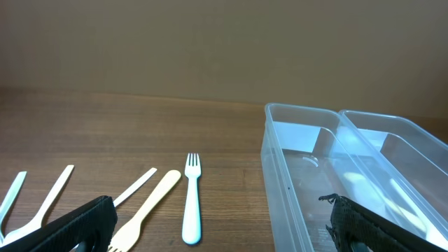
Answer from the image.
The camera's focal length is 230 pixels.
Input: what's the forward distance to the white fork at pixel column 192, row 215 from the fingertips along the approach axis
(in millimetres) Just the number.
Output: 138
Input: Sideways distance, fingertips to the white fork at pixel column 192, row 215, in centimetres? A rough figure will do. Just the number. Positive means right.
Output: -4
